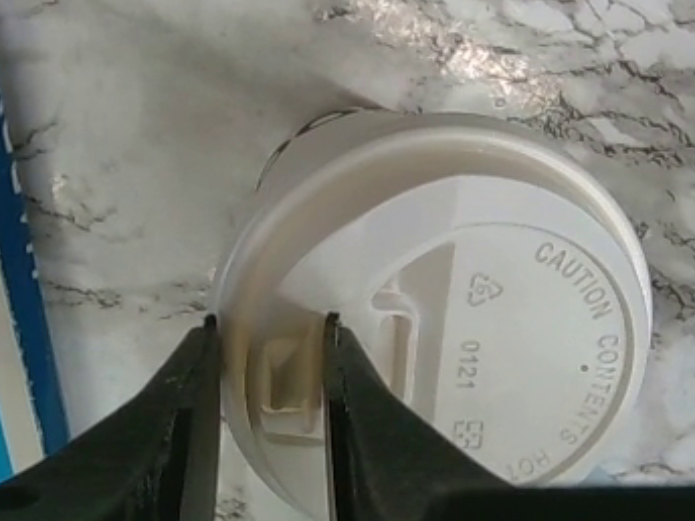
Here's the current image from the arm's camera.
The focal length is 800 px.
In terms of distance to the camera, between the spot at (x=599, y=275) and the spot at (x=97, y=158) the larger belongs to the spot at (x=97, y=158).
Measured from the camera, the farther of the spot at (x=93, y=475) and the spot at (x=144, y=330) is the spot at (x=144, y=330).
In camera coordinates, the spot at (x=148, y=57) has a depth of 23 centimeters.
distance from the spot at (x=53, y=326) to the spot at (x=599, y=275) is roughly 18 centimeters
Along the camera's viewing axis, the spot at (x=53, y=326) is 26 centimeters out.
